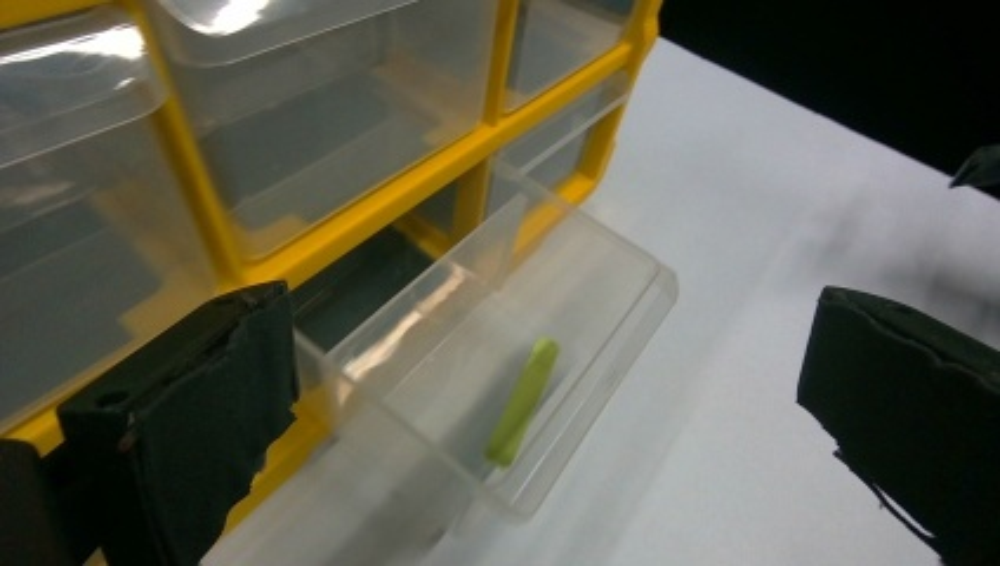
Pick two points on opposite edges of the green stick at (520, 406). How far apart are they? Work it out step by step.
Physical span: about 6.8 cm
Opposite edges: (495, 465), (551, 337)
Apparent span = sqrt((551 - 495)^2 + (465 - 337)^2) = 140 px
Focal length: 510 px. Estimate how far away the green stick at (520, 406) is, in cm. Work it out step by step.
Depth = focal length * physical span / apparent span = 510 * 6.8 / 140 = 24.8 cm
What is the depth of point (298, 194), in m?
0.151
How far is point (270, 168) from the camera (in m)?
0.137
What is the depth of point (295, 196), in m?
0.150
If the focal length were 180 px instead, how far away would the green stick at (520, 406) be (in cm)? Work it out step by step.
Depth = focal length * physical span / apparent span = 180 * 6.8 / 140 = 8.7 cm
